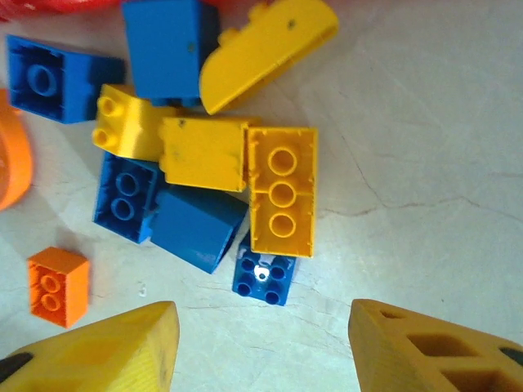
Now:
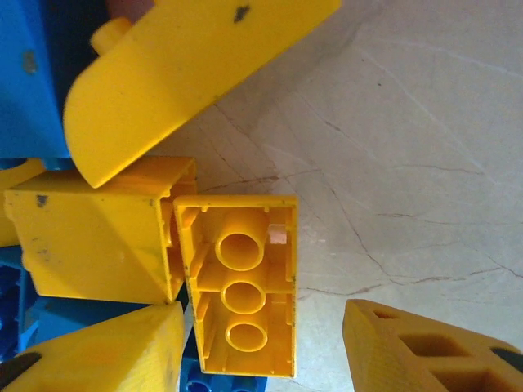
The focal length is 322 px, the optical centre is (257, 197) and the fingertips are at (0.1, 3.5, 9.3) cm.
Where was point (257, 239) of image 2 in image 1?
[293, 154]
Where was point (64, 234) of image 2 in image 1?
[189, 143]
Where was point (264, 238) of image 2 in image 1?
[296, 154]
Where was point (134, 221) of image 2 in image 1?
[228, 137]
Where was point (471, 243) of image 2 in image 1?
[438, 177]
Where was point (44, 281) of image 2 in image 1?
[173, 173]
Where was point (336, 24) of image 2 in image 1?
[345, 34]
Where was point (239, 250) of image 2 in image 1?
[282, 163]
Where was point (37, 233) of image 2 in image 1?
[174, 142]
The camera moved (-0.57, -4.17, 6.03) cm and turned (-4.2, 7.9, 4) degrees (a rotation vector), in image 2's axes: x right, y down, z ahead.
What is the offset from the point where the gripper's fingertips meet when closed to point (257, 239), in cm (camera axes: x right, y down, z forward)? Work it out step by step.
In image 1: (293, 154)
Lens distortion: small
With the camera's turn undone = (293, 154) rotated by (4.2, -7.9, -4) degrees = (245, 129)
Parallax in y = 129 − 239 = -110 px
Pixels from centre = 129 − 197 = -68 px
Depth = (focal length × move down − pixels from centre × move ahead) ÷ parallax = (322 × (-4.17) − (-68) × 6.03) ÷ (-110) = (-1342.74 − (-410.04)) ÷ (-110) = -932.7 ÷ (-110) = 8.5 cm
Right of the camera = (x − centre x) × depth ÷ focal length = (257 − 257) × 8.5 ÷ 322 = 0.0 cm
Down from the camera = (y − centre y) × depth ÷ focal length = (239 − 197) × 8.5 ÷ 322 = 1.1 cm
From the fingertips = (right, down, depth) − fingertips = (0.0, 1.1, 8.5) − (0.1, 3.5, 9.3) = (-0.1, -2.4, -0.8) cm
Would the fingertips close on that exact spot? no
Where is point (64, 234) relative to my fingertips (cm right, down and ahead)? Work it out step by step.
In image 1: (189, 143)
Lens distortion: small
With the camera's turn undone = (189, 143) rotated by (4.2, -7.9, -4) degrees = (135, 122)
Parallax in y = 122 − 234 = -112 px
Pixels from centre = 122 − 197 = -75 px
Depth = (focal length × move down − pixels from centre × move ahead) ÷ parallax = (322 × (-4.17) − (-75) × 6.03) ÷ (-112) = (-1342.74 − (-452.25)) ÷ (-112) = -890.49 ÷ (-112) = 8.0 cm
Right of the camera = (x − centre x) × depth ÷ focal length = (64 − 257) × 8.0 ÷ 322 = -4.8 cm
Down from the camera = (y − centre y) × depth ÷ focal length = (234 − 197) × 8.0 ÷ 322 = 0.9 cm
From the fingertips = (right, down, depth) − fingertips = (-4.8, 0.9, 8.0) − (0.1, 3.5, 9.3) = (-4.9, -2.6, -1.3) cm
Would the fingertips close on that exact spot? no
